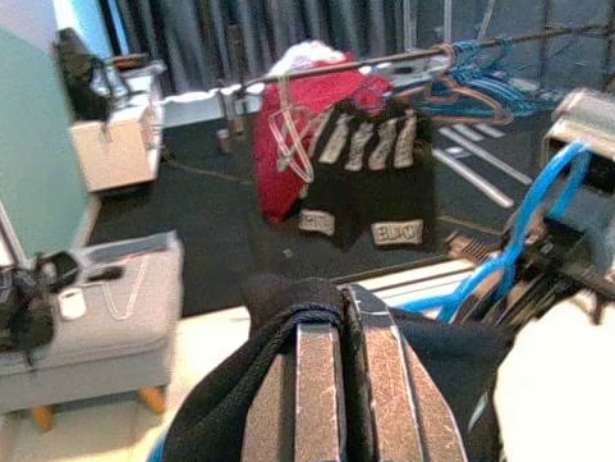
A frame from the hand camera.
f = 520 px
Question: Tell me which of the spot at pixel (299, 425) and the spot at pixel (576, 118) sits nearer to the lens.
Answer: spot at pixel (299, 425)

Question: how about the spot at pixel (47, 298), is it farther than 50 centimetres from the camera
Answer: yes

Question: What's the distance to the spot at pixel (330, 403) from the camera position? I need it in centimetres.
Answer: 7.0

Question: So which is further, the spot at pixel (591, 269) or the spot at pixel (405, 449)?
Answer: spot at pixel (591, 269)

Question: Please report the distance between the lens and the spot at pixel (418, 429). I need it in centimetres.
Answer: 6.8

